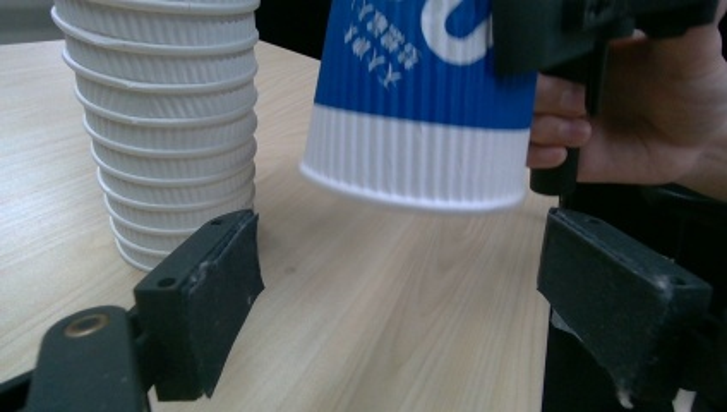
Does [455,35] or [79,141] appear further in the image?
[79,141]

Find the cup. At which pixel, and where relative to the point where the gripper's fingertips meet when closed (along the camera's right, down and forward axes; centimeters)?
(429, 103), offset (0.6, -3.2, -2.1)

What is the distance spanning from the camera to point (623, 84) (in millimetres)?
187

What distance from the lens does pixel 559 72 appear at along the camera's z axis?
0.550 feet

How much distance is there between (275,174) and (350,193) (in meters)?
0.21

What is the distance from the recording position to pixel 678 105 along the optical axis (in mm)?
174

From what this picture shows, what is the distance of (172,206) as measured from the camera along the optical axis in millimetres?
175

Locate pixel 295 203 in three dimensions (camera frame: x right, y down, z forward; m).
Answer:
(-0.049, -0.001, 0.276)

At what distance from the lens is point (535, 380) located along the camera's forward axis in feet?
0.63

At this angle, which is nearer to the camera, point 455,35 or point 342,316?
point 455,35

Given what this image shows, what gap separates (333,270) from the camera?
0.751 ft

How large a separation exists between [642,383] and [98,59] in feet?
0.61

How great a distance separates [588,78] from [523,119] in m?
0.05

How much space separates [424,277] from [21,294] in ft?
0.70

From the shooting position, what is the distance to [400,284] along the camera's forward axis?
0.23 meters

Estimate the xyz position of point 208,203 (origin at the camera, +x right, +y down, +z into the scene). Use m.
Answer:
(-0.076, -0.001, 0.183)

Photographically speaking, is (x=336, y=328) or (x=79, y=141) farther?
(x=79, y=141)

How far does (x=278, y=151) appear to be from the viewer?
0.33 m
